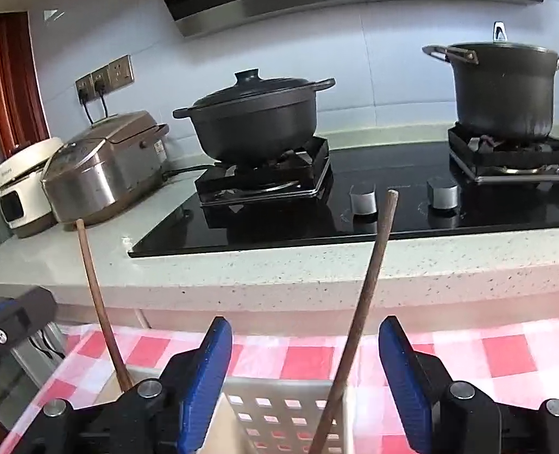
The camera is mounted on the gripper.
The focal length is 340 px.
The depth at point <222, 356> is four inches.
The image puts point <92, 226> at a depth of twenty-seven inches.
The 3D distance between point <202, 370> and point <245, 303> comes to eleven inches.
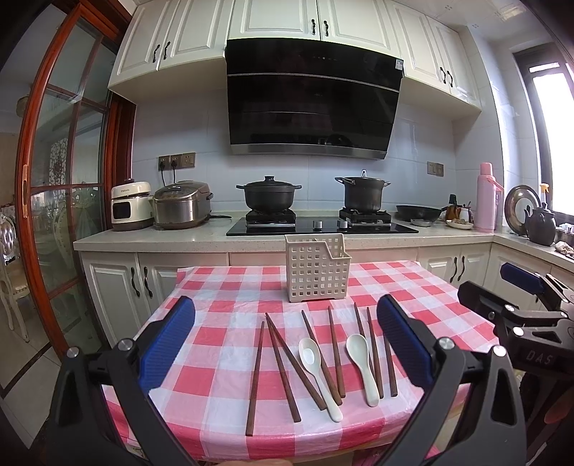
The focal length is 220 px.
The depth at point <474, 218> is forty inches.
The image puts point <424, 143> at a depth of fifty inches.
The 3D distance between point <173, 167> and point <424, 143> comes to sixty-eight inches.
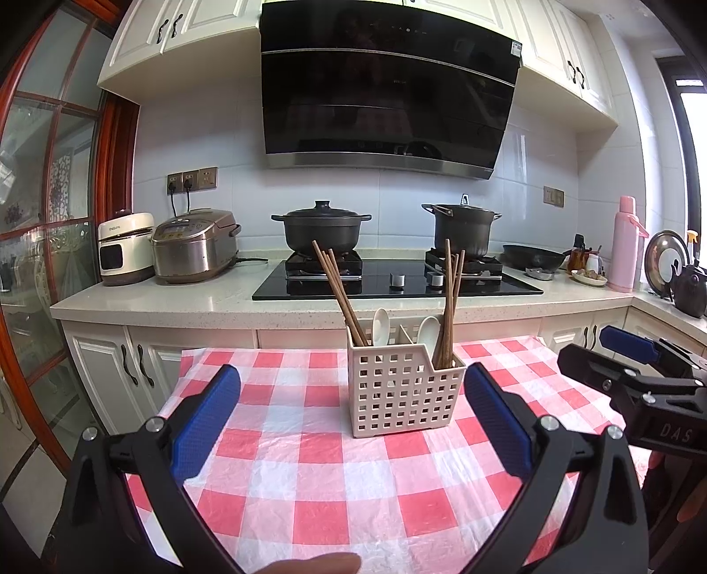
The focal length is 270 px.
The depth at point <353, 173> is forty-one inches.
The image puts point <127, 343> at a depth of twenty-one inches.
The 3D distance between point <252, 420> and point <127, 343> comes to nineteen inches.
